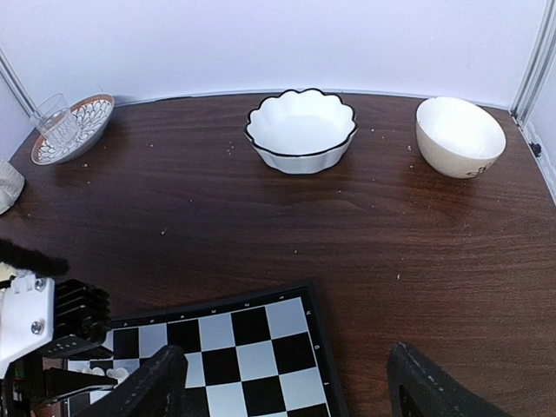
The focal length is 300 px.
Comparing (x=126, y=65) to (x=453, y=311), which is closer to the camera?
(x=453, y=311)

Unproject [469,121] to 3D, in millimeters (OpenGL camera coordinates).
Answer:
(248, 113, -326)

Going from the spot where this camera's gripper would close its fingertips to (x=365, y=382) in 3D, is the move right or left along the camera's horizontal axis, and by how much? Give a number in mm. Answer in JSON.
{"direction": "right", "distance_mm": 69}

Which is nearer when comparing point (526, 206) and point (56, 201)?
point (526, 206)

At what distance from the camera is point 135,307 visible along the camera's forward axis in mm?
277

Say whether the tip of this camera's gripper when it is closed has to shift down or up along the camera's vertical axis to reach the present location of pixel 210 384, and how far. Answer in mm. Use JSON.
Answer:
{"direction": "down", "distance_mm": 95}

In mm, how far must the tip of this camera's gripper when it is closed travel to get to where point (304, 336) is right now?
151

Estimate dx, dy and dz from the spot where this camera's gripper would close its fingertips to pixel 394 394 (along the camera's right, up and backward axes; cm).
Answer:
(3.9, -1.3, 0.6)

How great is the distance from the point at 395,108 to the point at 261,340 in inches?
15.19

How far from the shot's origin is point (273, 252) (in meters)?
0.30

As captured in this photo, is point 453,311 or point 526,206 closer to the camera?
point 453,311

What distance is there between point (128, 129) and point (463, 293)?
570 mm

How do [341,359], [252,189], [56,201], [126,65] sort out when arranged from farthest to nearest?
[126,65]
[56,201]
[252,189]
[341,359]

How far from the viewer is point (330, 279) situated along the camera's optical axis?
0.28 m

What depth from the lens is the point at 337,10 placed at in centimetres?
37.9

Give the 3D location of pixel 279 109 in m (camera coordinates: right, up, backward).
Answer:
(-0.005, 0.137, -0.400)

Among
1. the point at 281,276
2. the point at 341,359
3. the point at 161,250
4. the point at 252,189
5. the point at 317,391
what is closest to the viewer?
the point at 317,391

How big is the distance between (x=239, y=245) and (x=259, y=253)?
0.96 inches

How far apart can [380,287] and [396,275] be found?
0.067 ft

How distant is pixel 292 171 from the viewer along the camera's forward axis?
0.35 m

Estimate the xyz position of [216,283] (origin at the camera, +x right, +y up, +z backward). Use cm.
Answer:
(-6.7, -7.8, -28.7)

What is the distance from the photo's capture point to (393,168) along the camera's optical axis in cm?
35.3

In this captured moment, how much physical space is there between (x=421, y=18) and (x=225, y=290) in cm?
47.0

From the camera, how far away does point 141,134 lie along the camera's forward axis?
1.522 ft

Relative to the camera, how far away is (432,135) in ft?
1.14

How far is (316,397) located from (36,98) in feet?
3.02

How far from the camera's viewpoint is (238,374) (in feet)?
0.71
